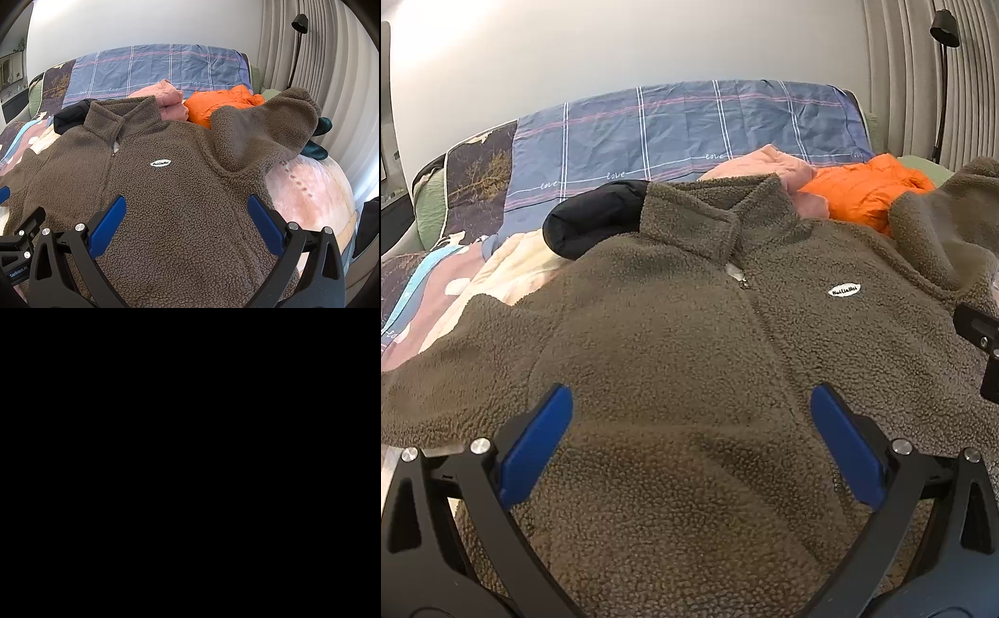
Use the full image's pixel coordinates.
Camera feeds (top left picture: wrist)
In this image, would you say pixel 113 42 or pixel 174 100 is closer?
pixel 174 100

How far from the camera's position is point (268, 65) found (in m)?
1.259

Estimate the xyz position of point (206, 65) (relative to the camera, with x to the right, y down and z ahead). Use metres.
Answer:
(0.161, -0.737, 1.065)

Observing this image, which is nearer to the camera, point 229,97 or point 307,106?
point 307,106

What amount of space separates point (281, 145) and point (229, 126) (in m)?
0.128

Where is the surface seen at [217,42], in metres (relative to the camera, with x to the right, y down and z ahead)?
(0.289, -1.062, 1.093)

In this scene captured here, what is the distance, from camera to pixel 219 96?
50.3 cm

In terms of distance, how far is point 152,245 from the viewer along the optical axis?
0.161 metres

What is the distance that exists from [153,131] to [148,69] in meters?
0.871

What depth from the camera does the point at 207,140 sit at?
0.331m

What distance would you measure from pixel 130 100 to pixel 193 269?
42.0cm

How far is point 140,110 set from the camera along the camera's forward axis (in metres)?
0.378

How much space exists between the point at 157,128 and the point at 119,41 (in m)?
1.157

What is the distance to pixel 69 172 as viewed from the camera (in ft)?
0.796

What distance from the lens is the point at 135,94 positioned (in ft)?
1.423

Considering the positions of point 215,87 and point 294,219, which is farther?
point 215,87

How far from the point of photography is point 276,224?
65 millimetres
